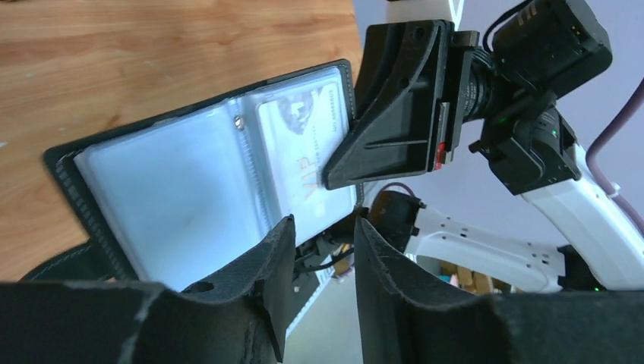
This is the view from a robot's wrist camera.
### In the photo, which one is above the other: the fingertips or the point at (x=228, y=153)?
The point at (x=228, y=153) appears above the fingertips in the photo.

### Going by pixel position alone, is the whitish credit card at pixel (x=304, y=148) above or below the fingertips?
The whitish credit card at pixel (x=304, y=148) appears above the fingertips in the camera image.

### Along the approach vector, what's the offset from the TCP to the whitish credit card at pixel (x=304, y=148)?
Roughly 2.0 inches ahead of the tips.

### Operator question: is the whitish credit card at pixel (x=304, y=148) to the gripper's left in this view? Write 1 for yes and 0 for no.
1

